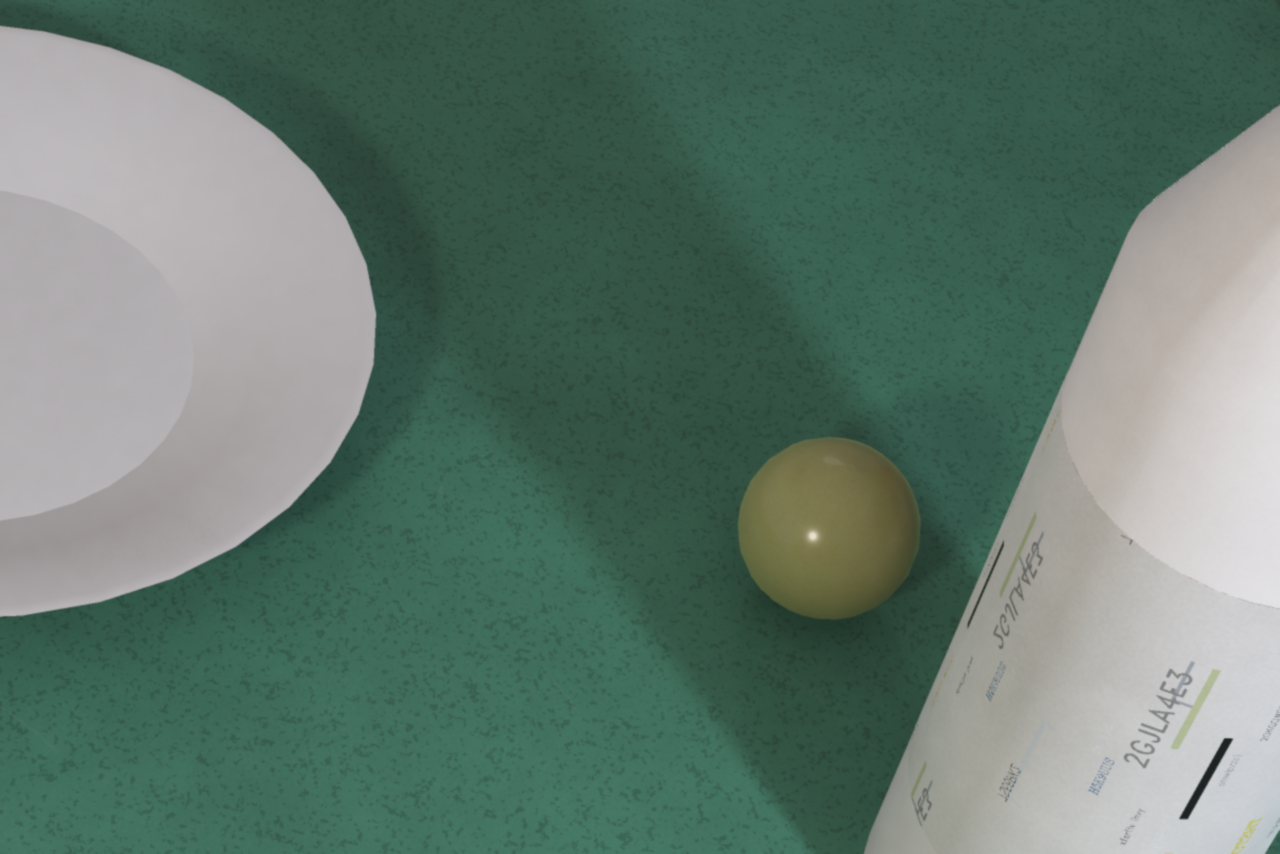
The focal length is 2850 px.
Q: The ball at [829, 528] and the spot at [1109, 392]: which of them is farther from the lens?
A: the ball at [829, 528]
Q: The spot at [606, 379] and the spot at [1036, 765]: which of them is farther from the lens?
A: the spot at [606, 379]
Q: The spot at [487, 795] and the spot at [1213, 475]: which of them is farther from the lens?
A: the spot at [487, 795]
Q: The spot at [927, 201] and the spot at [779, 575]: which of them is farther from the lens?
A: the spot at [927, 201]
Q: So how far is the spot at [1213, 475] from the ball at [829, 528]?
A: 17.3 centimetres
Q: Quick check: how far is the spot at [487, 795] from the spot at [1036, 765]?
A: 13.4 centimetres
